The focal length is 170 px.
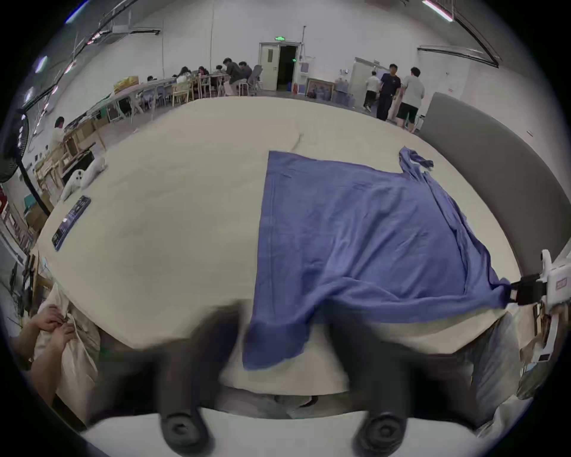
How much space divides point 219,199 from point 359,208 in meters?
0.235

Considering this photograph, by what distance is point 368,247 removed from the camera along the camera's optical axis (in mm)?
228

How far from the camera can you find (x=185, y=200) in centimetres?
24.5

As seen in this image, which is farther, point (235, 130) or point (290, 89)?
point (290, 89)

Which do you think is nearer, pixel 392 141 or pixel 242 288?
pixel 242 288

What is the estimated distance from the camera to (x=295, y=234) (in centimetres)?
22.8

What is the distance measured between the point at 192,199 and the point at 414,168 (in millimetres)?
625

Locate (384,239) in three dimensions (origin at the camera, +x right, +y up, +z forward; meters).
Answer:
(0.154, -0.015, 0.236)

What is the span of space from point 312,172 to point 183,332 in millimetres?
336

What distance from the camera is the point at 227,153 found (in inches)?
13.81

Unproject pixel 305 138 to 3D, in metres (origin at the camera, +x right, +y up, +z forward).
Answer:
(0.058, 0.269, 0.452)

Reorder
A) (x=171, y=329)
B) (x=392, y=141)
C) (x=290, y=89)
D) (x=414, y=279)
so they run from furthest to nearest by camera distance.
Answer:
(x=290, y=89), (x=392, y=141), (x=414, y=279), (x=171, y=329)

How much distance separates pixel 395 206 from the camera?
0.292m

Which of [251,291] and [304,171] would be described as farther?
[304,171]

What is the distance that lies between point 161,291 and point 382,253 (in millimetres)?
301

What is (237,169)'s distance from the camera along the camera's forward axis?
1.017 ft

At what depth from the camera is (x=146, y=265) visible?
0.169 meters

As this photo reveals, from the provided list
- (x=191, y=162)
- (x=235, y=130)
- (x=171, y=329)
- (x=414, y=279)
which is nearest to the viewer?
(x=171, y=329)

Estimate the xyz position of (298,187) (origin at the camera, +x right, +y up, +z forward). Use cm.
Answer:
(2.2, 7.3, 29.1)

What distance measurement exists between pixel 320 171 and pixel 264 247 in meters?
0.216

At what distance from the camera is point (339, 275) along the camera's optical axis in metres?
0.198

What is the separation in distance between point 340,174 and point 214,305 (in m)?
0.327

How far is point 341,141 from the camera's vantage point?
1.586ft
